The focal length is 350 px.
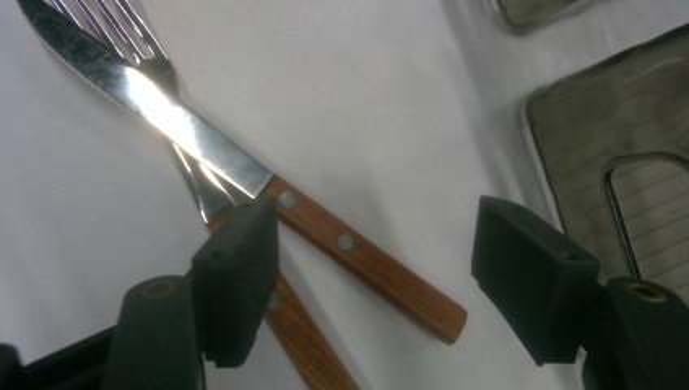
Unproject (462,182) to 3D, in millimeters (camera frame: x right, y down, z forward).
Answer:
(52, -6, 155)

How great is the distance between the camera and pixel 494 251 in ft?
0.298

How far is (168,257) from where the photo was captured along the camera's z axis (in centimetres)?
13.7

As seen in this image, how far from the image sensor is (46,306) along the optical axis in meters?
0.131

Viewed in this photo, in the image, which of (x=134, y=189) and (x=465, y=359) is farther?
(x=465, y=359)

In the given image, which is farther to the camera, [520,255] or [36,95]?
[36,95]

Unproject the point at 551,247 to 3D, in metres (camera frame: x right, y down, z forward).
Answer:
(0.043, 0.011, 0.073)

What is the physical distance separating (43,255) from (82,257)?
0.044 feet

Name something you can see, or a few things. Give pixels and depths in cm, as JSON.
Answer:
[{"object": "knife", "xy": [246, 163], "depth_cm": 13.2}, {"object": "fork", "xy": [140, 36], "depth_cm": 13.3}]

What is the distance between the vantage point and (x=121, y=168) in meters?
0.134

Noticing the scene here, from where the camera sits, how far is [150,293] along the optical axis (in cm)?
6.4

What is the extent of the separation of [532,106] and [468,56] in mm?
35

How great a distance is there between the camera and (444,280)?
15.4 centimetres

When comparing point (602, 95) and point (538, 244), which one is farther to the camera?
point (602, 95)

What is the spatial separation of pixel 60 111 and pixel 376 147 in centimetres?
12.1

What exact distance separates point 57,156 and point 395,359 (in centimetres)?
15.6

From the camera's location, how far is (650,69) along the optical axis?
0.101m

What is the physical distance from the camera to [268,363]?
14.4 centimetres
